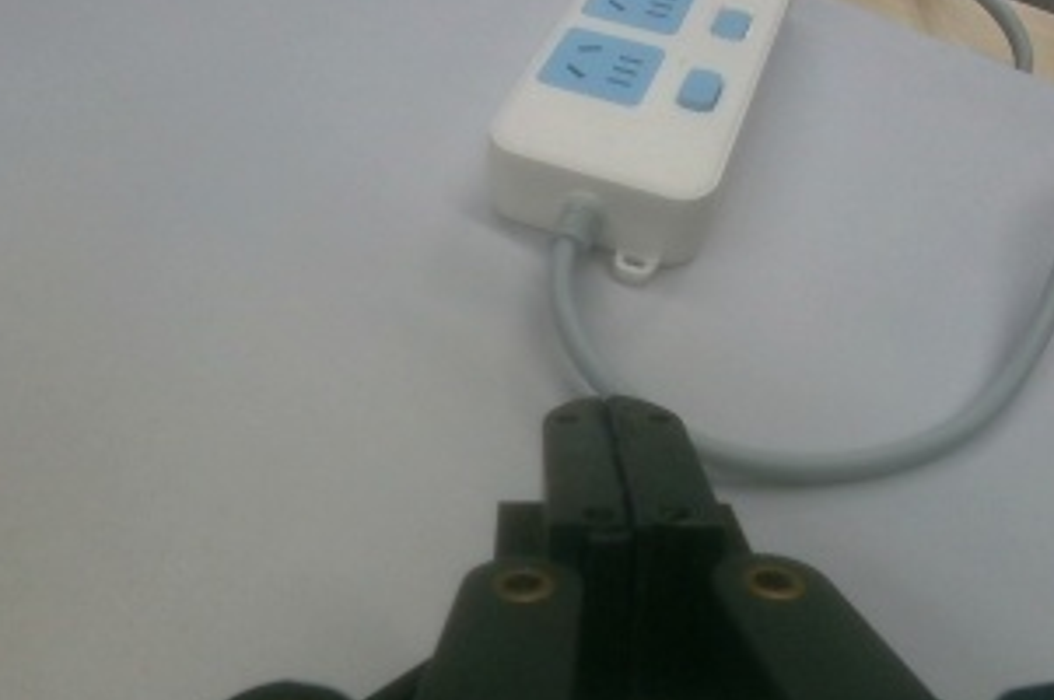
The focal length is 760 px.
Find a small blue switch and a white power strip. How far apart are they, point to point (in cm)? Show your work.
Small blue switch: at (702, 85), depth ≈ 23.8 cm
White power strip: at (618, 120), depth ≈ 23.1 cm
Difference across the image ≈ 3.1 cm
Depth difference = 23.8 − 23.1 = 0.7 cm
Straight-line distance = √(difference across the image² + depth difference²) = √(3.1² + 0.7²) = 3.2 cm
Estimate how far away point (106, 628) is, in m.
0.172
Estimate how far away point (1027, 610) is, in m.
0.182
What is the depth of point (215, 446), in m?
0.198
